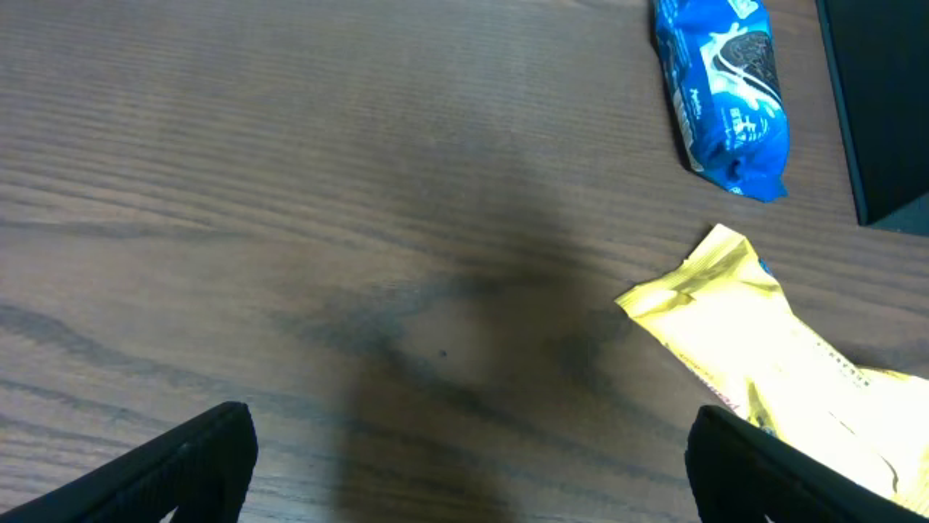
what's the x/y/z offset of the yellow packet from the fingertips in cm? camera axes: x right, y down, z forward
[13.4, 1.9, 7.2]
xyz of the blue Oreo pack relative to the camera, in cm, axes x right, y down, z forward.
[12.4, -11.6, 23.5]
